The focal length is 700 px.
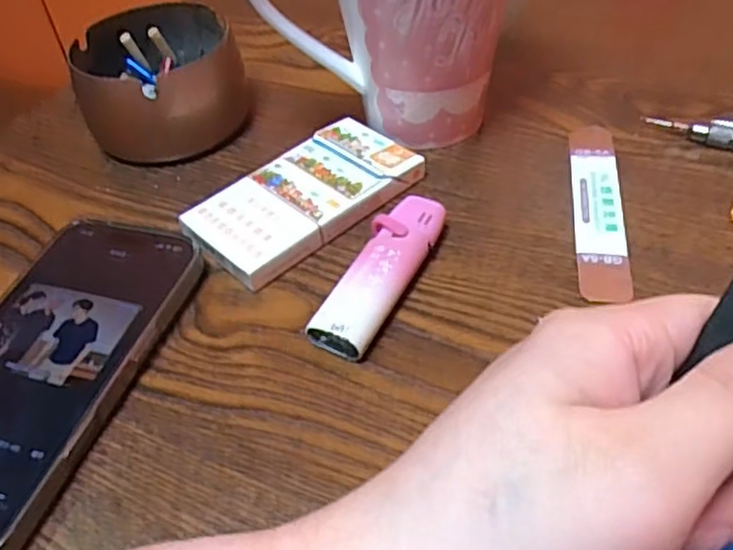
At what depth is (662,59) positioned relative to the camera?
0.41m

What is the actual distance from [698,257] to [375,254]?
5.22 inches

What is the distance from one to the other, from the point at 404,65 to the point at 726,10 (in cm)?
25.6

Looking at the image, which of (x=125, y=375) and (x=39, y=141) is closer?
(x=125, y=375)

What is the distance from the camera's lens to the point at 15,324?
277 millimetres

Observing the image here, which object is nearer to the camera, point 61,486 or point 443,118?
point 61,486

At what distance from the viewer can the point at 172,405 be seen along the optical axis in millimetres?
257

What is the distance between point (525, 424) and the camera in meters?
0.13

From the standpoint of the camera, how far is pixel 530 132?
1.187 feet

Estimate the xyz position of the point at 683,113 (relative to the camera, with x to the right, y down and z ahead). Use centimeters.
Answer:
(16.2, -8.3, 36.4)

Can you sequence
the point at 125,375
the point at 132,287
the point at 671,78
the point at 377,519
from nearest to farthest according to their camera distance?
the point at 377,519
the point at 125,375
the point at 132,287
the point at 671,78

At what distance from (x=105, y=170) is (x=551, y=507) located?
30.9cm

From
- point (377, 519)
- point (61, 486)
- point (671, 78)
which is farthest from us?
point (671, 78)

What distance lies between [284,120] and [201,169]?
0.06 m

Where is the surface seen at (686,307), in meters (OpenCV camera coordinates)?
(0.071, 0.007, 0.158)

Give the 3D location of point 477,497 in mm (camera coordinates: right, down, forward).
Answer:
(20, 41, 128)

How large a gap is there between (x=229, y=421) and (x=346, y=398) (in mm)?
43

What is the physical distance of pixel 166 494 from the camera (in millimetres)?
232

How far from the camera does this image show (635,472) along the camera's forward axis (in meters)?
0.12

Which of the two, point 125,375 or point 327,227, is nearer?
point 125,375

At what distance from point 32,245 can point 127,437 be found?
12.5cm

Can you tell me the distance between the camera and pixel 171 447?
24.5 cm

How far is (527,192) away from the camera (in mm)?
328
